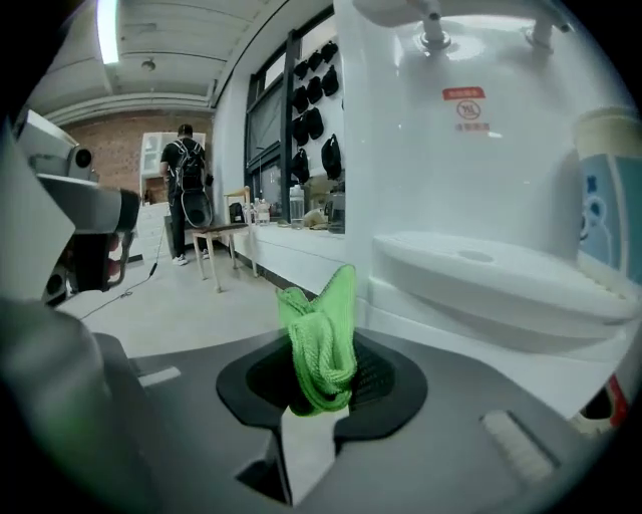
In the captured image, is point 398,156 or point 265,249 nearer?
point 398,156

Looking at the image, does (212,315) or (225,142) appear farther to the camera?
(225,142)

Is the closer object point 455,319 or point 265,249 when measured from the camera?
point 455,319

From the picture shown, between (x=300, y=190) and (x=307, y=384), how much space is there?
2.681 feet

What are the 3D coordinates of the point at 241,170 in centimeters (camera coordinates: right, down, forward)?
(-102.8, -106.3, 161.5)

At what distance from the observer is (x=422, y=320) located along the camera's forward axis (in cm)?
9.5

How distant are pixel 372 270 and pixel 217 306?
0.931 metres

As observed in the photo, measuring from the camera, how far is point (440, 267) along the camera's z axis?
2.52 inches

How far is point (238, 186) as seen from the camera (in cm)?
164.6

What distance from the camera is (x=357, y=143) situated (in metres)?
0.102

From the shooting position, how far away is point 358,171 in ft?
0.355

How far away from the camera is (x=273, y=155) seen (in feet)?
3.979

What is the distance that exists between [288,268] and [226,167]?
5.288 feet

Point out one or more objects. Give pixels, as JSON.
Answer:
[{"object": "cloth", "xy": [321, 342]}, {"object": "person", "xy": [176, 209]}]

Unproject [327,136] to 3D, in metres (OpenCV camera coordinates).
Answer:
(0.028, -0.795, 0.858)

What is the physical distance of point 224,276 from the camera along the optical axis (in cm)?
112.9

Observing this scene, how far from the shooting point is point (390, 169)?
10.4cm

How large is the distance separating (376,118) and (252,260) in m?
1.209
